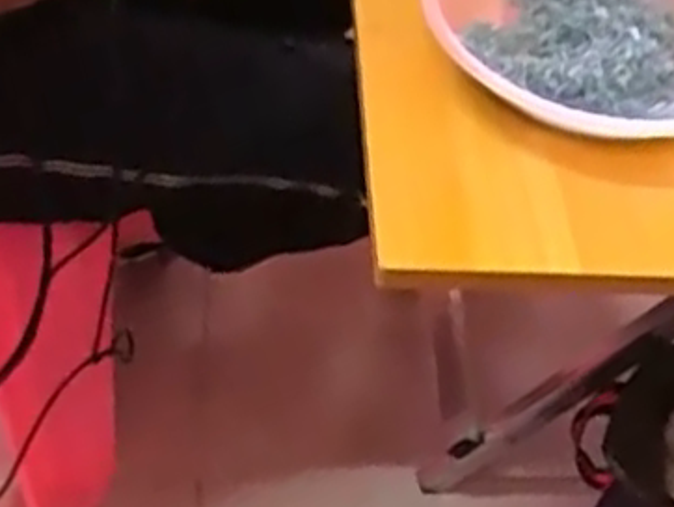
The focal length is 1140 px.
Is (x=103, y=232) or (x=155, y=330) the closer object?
(x=103, y=232)

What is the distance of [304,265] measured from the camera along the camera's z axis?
47.23 inches

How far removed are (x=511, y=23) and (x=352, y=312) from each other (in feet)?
2.037

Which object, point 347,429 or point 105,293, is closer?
point 105,293

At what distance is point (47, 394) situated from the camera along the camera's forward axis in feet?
2.670

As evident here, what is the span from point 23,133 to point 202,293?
47.9 centimetres

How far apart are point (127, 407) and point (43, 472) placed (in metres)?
0.330

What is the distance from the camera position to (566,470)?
3.250ft

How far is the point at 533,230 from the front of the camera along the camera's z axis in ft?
1.737

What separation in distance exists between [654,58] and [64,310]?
0.404 metres

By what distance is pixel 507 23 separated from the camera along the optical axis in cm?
62.8

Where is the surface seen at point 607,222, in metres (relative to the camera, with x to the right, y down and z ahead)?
(0.129, -0.015, 0.544)

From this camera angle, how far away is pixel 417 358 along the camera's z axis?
1210 millimetres

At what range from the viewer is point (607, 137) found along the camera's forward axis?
57.4 cm

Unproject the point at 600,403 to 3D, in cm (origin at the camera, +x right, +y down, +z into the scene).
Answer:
(19.9, 11.3, 86.9)

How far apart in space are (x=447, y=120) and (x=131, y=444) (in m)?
0.794

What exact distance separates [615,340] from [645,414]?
59mm

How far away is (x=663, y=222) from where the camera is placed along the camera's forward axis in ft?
1.812

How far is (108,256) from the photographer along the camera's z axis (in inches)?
28.93

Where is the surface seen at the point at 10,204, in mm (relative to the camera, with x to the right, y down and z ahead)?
(-204, -31, 710)

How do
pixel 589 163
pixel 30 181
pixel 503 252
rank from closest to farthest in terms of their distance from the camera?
pixel 503 252
pixel 589 163
pixel 30 181

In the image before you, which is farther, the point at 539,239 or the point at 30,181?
the point at 30,181

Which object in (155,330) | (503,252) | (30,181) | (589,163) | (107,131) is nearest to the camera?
(503,252)
